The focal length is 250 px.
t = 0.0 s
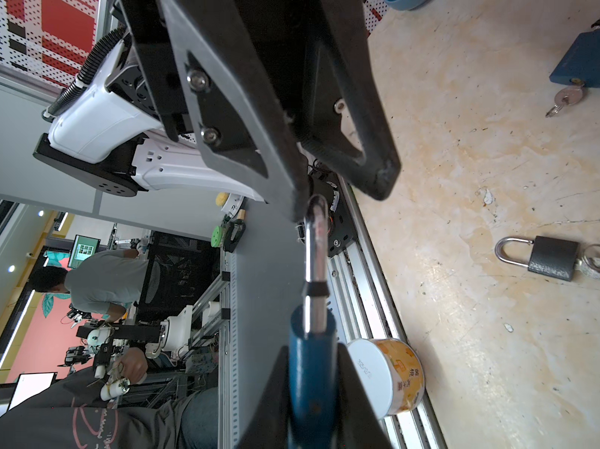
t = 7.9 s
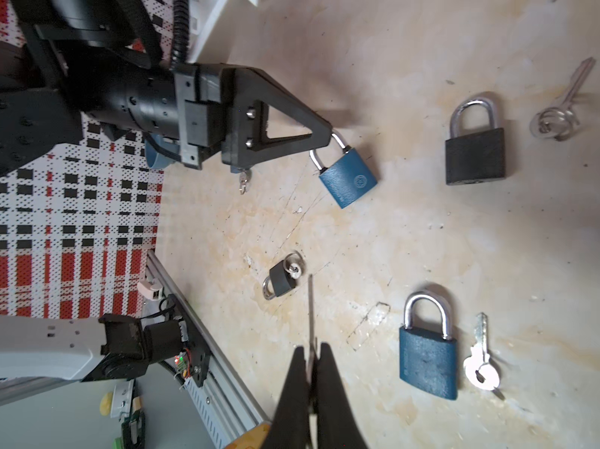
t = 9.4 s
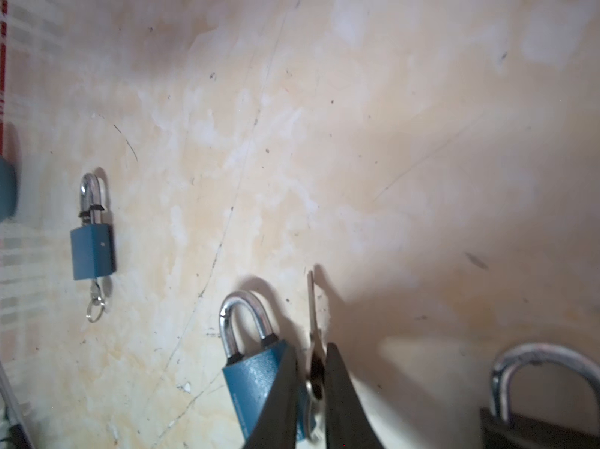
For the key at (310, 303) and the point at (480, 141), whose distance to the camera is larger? the key at (310, 303)
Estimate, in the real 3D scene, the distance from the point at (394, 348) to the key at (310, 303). 3.6 cm
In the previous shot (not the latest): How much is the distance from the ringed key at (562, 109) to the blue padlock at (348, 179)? 12.8 cm
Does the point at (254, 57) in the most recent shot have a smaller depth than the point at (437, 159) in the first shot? yes
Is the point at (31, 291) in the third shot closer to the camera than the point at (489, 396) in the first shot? no
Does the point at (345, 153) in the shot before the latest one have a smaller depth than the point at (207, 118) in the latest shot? no
